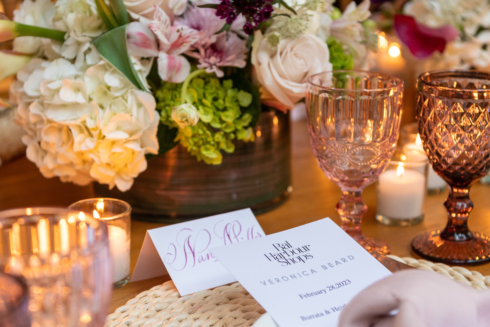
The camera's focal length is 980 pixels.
From the look of it, the white pillar candle at x=119, y=252 is 80.4cm from the camera.
To grasp the lit candle at x=400, y=193, the gripper must open about 4.4cm.
Out of the pink glass goblet at x=354, y=137 and the glass votive holder at x=114, y=232, the one that is bigger in person is the pink glass goblet.
Width-wise, the pink glass goblet at x=354, y=137 comes in at 7.5cm.
End to end, the white pillar candle at x=119, y=252 spans about 4.4cm.
The glass votive holder at x=114, y=232 lies at roughly 80.7cm from the camera.
